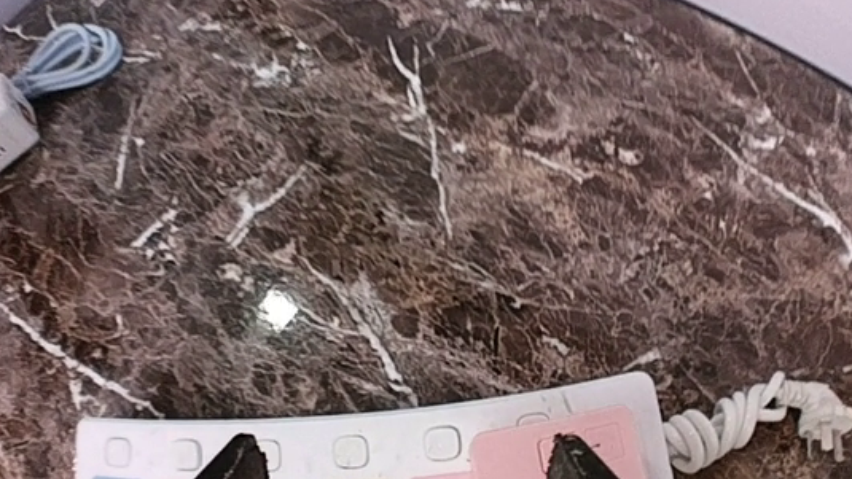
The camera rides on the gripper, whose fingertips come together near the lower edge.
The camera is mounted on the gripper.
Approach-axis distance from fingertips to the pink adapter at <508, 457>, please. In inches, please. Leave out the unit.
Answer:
2
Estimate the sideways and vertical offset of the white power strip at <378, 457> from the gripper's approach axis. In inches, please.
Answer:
left 1, down 5
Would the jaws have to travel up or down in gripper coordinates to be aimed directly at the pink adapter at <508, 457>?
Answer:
down
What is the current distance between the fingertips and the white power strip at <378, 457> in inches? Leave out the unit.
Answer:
6
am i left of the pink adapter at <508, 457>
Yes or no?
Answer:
yes
